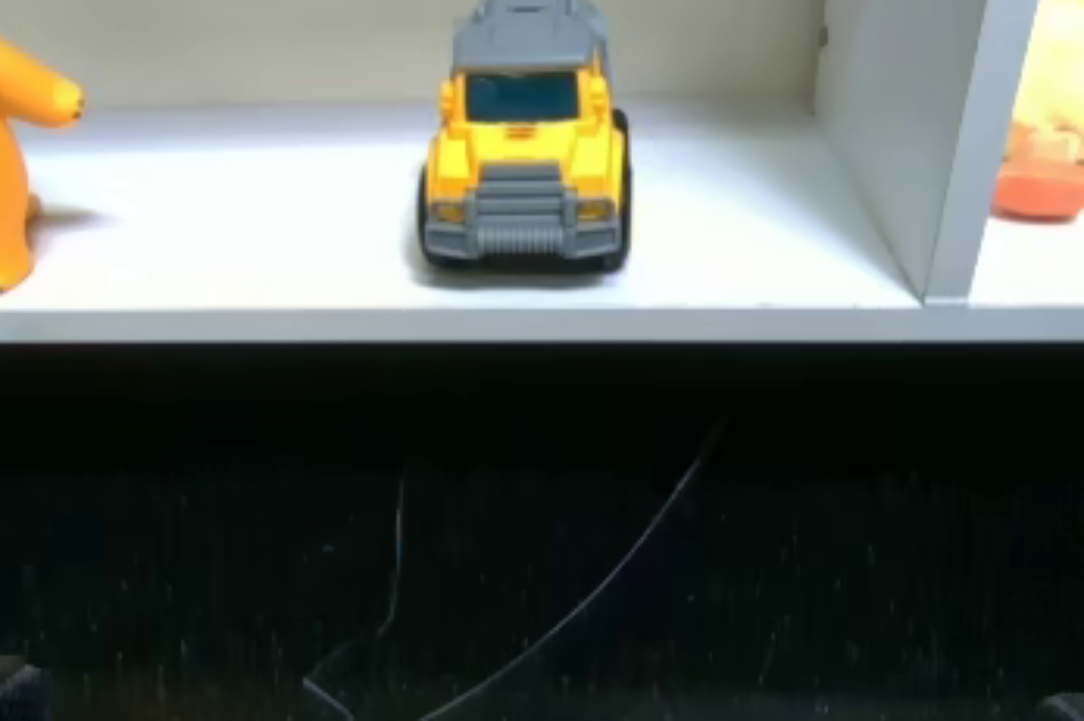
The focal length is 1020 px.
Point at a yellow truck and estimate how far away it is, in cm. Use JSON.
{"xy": [526, 145], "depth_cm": 27.7}
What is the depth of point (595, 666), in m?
0.299
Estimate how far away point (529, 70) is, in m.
0.275
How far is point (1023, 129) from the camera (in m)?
0.327
